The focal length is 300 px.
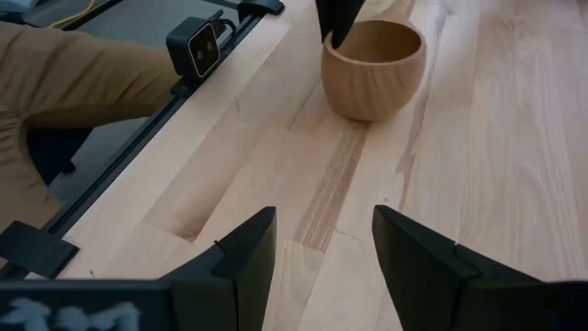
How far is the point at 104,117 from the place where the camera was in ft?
1.939

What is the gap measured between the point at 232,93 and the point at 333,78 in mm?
114

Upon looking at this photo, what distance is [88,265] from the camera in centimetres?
20.9

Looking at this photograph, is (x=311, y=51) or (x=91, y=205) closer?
(x=91, y=205)

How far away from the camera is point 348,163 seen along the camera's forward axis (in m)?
0.269

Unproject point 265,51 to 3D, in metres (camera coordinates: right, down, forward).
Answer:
(-0.037, -0.140, 0.358)

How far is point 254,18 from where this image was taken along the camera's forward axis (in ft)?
1.312

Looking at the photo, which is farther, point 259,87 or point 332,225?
point 259,87

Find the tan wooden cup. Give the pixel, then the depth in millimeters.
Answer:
(373, 68), 251 millimeters

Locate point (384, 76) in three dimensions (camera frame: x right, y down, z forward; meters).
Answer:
(0.077, -0.078, 0.256)

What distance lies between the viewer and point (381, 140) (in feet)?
0.941

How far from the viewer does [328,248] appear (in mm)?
224

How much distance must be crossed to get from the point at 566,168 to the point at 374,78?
0.670 feet

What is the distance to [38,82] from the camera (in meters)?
0.514

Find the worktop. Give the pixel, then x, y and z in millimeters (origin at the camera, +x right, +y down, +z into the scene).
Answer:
(514, 138), at (221, -29, 296)

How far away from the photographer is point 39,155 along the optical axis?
59.7 cm

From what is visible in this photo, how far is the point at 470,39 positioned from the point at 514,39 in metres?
0.062

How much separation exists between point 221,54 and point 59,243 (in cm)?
24.9
